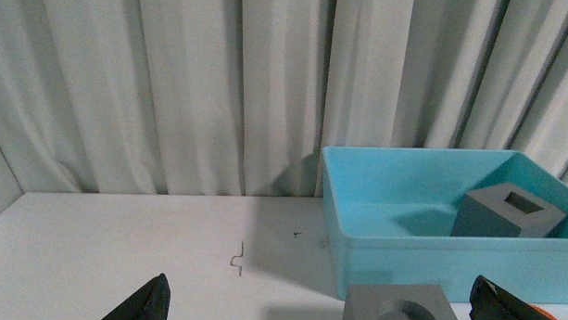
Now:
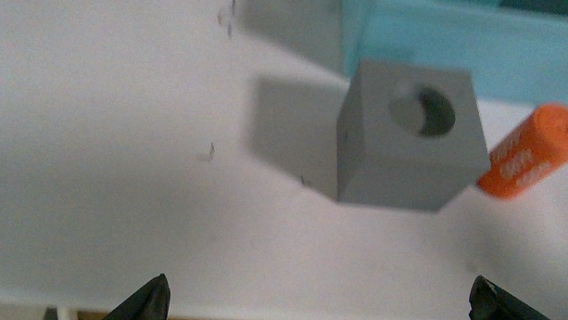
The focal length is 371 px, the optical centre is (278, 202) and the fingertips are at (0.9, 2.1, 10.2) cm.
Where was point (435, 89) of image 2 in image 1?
[416, 303]
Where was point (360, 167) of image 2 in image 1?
out of view
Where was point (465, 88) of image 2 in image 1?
[440, 299]
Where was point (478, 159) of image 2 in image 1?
out of view
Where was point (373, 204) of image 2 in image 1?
out of view
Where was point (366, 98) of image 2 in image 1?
[358, 318]
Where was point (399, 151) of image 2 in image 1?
out of view
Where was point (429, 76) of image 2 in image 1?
[407, 293]
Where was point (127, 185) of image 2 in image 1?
out of view
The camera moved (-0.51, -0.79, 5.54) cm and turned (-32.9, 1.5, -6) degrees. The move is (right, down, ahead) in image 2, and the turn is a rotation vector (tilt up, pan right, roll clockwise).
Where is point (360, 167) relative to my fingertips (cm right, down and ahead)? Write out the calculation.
Match in image 1: out of view, so can't triangulate
Depth by eye: about 26.0 cm
Right of the camera = (x - centre x) * depth / focal length = (360 - 278) * 26.0 / 371 = 5.7 cm
Down from the camera = (y - centre y) * depth / focal length = (167 - 202) * 26.0 / 371 = -2.5 cm
From the fingertips = (right, down, depth) - fingertips = (5.7, -2.5, 26.0) - (0.9, 2.1, 10.2) = (4.8, -4.6, 15.8) cm
Is that point where the fingertips would close? no
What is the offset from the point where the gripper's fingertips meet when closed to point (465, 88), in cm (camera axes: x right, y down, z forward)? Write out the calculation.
Match in image 1: (440, 299)
Lens distortion: small
Without the rotation = (440, 299) rotated by (32.9, -1.5, 6) degrees = (430, 97)
Shift in x = 430 - 465 = -35 px
Pixels from centre = 430 - 278 = 152 px
Depth = (focal length * move right - pixels from centre * move ahead) / shift = (371 * (-0.51) - 152 * 5.54) / (-35) = (-189.21 - 842.08) / (-35) = -1031.29 / (-35) = 29.5 cm
Right of the camera: about 15.1 cm
Down from the camera: about -9.1 cm
From the fingertips = (right, down, depth) - fingertips = (15.1, -9.1, 29.5) - (0.9, 2.1, 10.2) = (14.2, -11.2, 19.3) cm
Is that point where the fingertips would close? no
